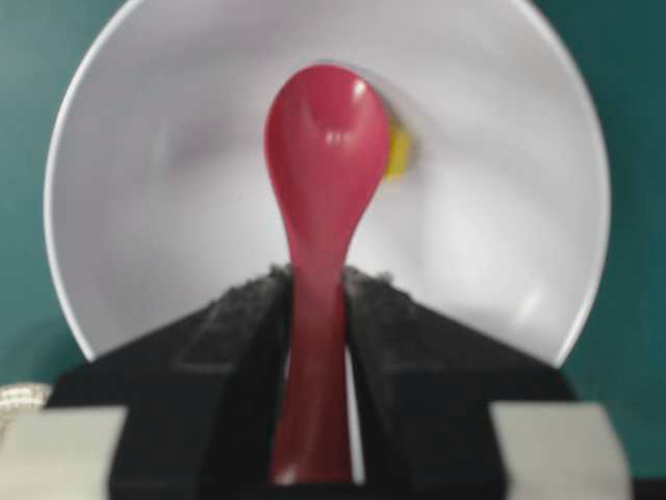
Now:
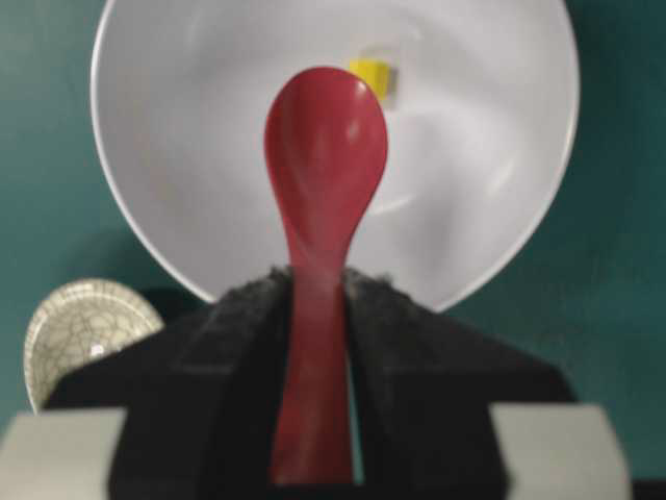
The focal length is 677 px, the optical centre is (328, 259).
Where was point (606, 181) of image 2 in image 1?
[609, 304]
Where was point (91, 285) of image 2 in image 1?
[29, 390]
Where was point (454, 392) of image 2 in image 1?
on the gripper
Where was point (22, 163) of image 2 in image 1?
out of view
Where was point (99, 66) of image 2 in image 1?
[58, 157]
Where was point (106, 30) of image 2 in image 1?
[70, 118]
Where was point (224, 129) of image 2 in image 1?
[197, 224]
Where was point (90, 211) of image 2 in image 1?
[36, 297]
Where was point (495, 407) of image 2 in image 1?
on the gripper
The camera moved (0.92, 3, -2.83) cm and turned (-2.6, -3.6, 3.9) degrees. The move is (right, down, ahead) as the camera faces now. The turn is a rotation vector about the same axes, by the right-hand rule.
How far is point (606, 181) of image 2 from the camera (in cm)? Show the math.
Same point in image 1: (609, 304)
Lens distortion: small
Without the rotation = (609, 304) rotated by (2.6, 3.6, -3.9) degrees = (661, 253)
Parallax in y = 253 - 181 = 72 px
Pixels from centre = 253 - 259 = -6 px
Depth = (focal length × move down - pixels from centre × move ahead) / parallax = (677 × 3 - (-6) × (-2.83)) / 72 = (2031 - 16.98) / 72 = 2014.02 / 72 = 28.0 cm
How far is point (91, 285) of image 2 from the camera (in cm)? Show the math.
Same point in image 1: (29, 390)
Lens distortion: small
Without the rotation = (29, 390) rotated by (2.6, 3.6, -3.9) degrees = (89, 373)
Parallax in y = 373 - 285 = 88 px
Pixels from centre = 373 - 259 = 114 px
Depth = (focal length × move down - pixels from centre × move ahead) / parallax = (677 × 3 - 114 × (-2.83)) / 88 = (2031 - (-322.62)) / 88 = 2353.62 / 88 = 26.7 cm
